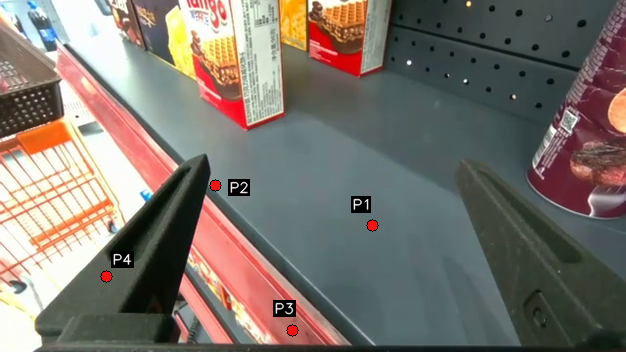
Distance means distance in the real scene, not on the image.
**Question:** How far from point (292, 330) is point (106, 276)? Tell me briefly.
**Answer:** Around 12.5 cm.

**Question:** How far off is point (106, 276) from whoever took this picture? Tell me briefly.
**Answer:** Around 7.1 cm.

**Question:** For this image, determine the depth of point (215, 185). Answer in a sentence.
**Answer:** I'd say 24.6 cm.

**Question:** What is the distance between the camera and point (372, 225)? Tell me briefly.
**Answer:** Estimated at 21.8 cm.

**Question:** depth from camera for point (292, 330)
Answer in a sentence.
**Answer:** It's 17.4 cm away.

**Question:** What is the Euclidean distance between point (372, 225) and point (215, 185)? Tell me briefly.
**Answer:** Approximately 12.3 cm.

